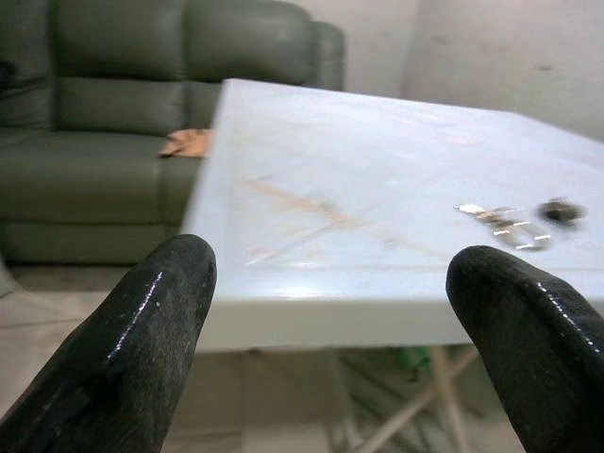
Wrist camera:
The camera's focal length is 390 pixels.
Estimate, in the real 3D scene, the distance from the spot at [403, 186] to the spot at [524, 131]. Tell me briefly.
Approximately 51.9 cm.
Tell me how far into the scene the spot at [403, 186] sits, measured from the camera. Tell me briefly.
40.4 cm, roughly.
What's the distance between the spot at [304, 330] and the spot at [557, 226]? Tell me briefly.
Looks like 28.4 cm.
What depth does the camera see the spot at [484, 201] at? Tell me briefly.
The spot at [484, 201] sits about 39.4 cm away.
Please tell me the depth of the spot at [557, 226] as seen from the camera. Tell me briefly.
Its depth is about 36.2 cm.
Depth to the spot at [524, 131], please. Tell me briefly.
Maybe 77.2 cm.
What's the z-distance of the spot at [436, 253] from the camera? Tell me briefly.
The camera is 28.5 cm from the spot at [436, 253].
